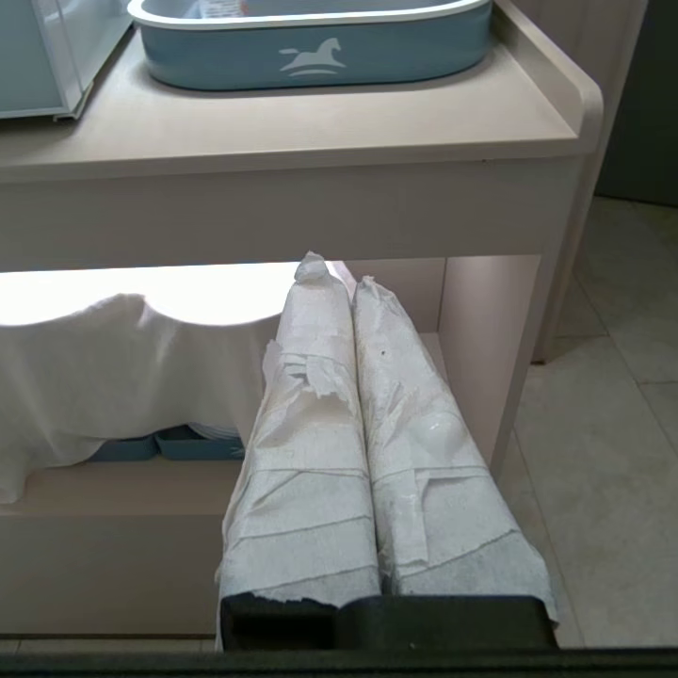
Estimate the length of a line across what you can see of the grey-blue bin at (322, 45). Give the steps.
True size ≈ 31.3 cm
Edge pixels: (144, 45), (489, 45)
Size in pixels = 489 − 144 = 345 px
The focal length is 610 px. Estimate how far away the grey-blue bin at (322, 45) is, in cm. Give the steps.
Distance from the camera = focal length × true size ÷ size in pixels = 610 × 31.3 ÷ 345 = 55.3 cm
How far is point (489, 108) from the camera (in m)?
0.487
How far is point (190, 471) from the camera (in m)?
0.841
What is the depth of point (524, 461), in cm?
128.2
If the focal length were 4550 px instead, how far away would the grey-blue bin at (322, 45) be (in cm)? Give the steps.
Distance from the camera = focal length × true size ÷ size in pixels = 4550 × 31.3 ÷ 345 = 412.8 cm
